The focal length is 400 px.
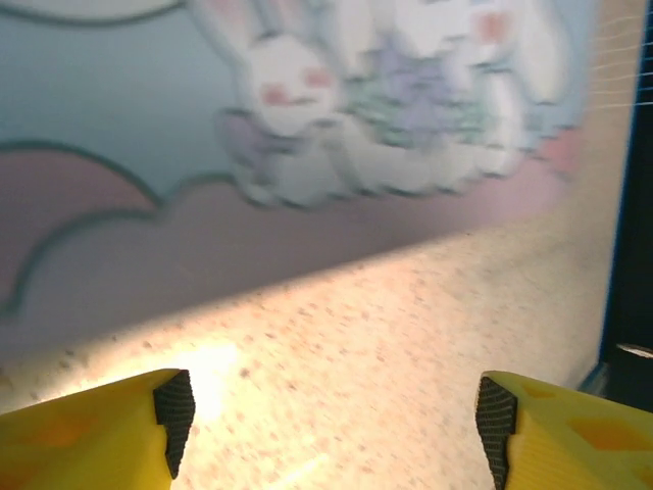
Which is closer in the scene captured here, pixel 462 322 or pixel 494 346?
pixel 462 322

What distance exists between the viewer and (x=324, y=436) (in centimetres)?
17.1

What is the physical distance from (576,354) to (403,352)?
0.359m

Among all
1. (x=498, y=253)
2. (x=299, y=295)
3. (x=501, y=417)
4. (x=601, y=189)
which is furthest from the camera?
(x=601, y=189)

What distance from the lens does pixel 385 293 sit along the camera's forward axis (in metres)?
0.186

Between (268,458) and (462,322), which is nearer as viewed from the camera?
(268,458)

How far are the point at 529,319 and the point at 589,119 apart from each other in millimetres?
197

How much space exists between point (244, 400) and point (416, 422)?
12.5 cm

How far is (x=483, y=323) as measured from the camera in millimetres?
265

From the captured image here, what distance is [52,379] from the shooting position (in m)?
0.098

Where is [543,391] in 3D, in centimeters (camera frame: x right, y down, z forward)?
(4.3, 2.9, 7.8)

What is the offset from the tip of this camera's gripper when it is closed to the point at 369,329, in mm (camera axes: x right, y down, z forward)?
(19, 5, 89)

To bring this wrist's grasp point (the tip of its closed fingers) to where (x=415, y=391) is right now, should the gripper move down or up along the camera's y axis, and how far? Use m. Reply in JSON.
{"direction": "down", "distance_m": 0.047}

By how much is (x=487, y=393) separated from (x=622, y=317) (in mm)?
623

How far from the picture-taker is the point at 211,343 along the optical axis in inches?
5.01

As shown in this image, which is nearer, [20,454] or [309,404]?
[20,454]

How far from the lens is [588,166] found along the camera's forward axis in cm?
38.3

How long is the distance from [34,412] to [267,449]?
0.098 meters

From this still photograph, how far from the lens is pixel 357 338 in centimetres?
17.7

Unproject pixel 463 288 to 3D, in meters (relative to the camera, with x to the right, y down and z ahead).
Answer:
(0.083, 0.027, 0.239)

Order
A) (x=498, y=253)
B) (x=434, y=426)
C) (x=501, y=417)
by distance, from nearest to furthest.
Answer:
(x=501, y=417)
(x=434, y=426)
(x=498, y=253)

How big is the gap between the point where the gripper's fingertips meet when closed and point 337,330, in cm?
7.4

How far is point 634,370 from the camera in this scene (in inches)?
22.20

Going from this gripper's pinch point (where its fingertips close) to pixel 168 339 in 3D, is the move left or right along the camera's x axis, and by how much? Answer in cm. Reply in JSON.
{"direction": "left", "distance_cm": 4.8}

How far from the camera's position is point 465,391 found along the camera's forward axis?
0.261 m

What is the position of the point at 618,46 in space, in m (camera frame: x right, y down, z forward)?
(0.295, -0.200, 0.397)

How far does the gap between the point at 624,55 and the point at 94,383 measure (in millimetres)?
549
